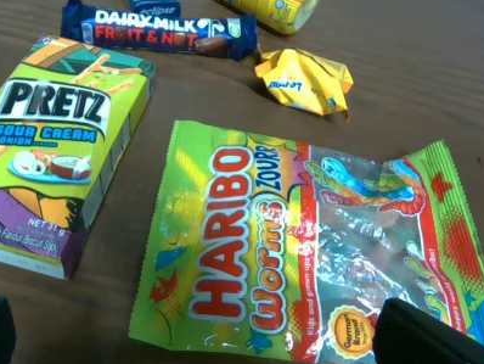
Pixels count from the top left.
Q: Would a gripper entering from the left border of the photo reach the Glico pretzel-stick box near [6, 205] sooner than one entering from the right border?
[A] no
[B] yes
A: B
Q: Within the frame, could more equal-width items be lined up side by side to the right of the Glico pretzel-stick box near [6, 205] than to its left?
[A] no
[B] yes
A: B
